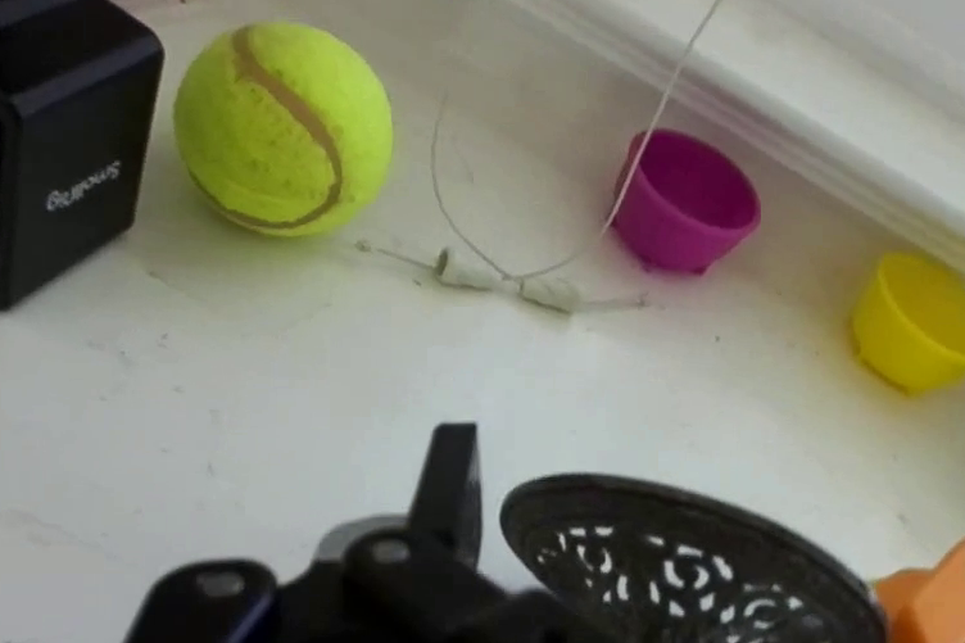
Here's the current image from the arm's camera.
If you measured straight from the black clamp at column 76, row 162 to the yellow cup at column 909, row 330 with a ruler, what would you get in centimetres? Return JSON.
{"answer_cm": 30.5}
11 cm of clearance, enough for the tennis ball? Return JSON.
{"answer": true}
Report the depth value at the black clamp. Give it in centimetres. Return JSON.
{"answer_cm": 22.9}
